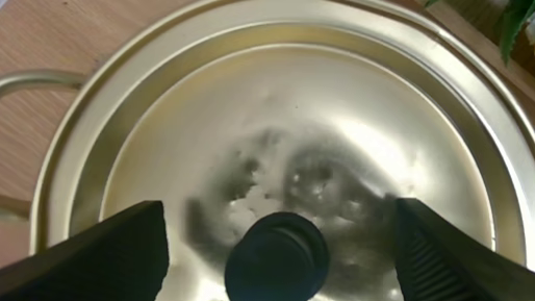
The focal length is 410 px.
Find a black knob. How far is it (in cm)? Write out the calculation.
Pixel: (277, 267)
Edge pixels: (242, 237), (309, 298)
Apparent size = √((309 - 242)² + (298 - 237)²) = 91 px
Physical size ≈ 2.3 cm
Depth = focal length × physical size / apparent size = 410 × 2.3 / 91 = 10.4 cm
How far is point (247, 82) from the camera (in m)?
0.133
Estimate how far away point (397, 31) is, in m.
0.129
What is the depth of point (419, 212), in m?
0.102
